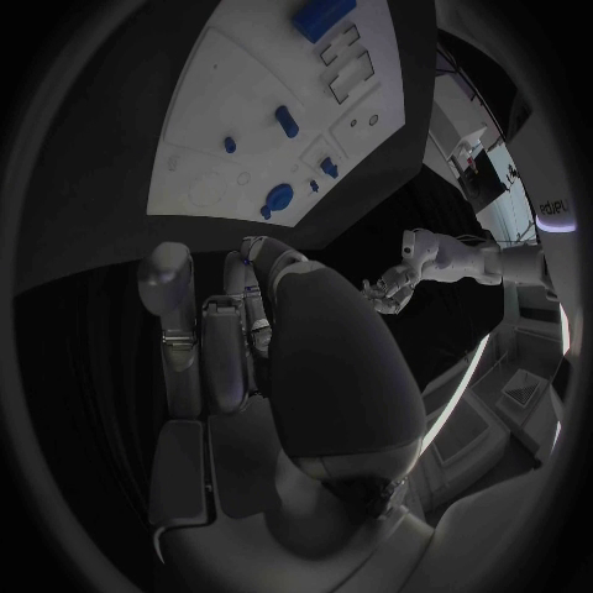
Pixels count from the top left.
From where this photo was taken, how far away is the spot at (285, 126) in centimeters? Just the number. 15.3
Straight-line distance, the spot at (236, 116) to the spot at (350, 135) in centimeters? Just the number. 21.5
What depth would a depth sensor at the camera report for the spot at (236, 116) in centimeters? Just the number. 13.8
